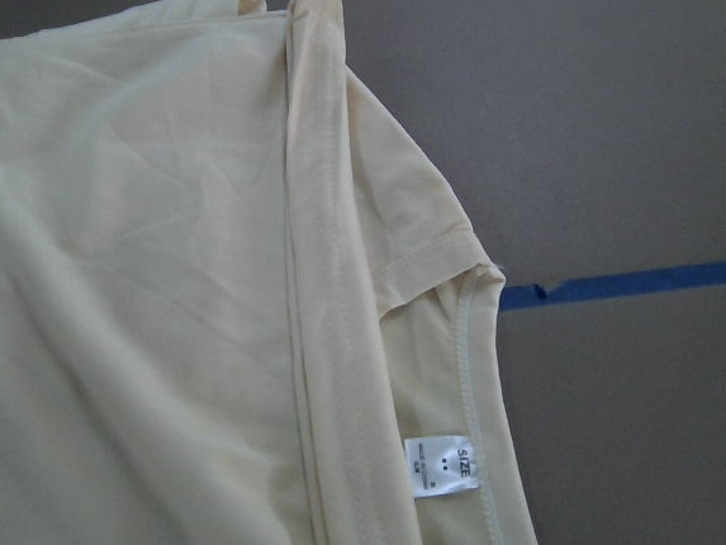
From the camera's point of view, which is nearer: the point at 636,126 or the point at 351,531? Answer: the point at 351,531
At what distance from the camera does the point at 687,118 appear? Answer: ~0.28 m
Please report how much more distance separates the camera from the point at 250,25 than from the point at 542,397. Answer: ~0.06 m
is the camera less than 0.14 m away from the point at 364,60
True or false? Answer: false
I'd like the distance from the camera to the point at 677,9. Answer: ~0.30 m
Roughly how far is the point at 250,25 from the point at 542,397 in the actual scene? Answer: ~0.22 m
